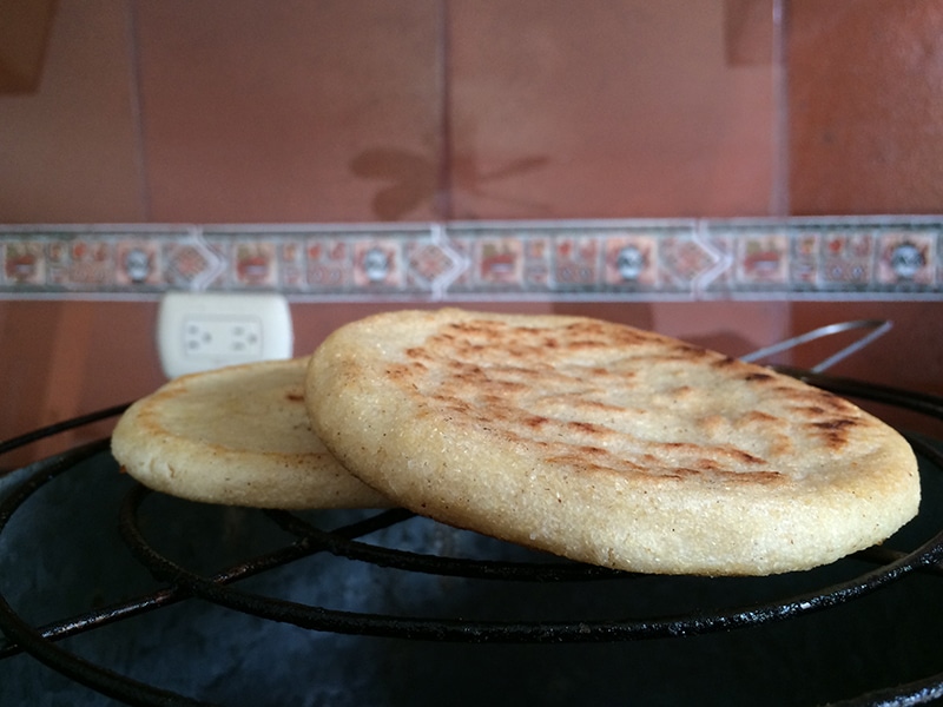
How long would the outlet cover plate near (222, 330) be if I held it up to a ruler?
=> Roughly 11.6 cm
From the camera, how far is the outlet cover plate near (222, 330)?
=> Roughly 106.5 cm
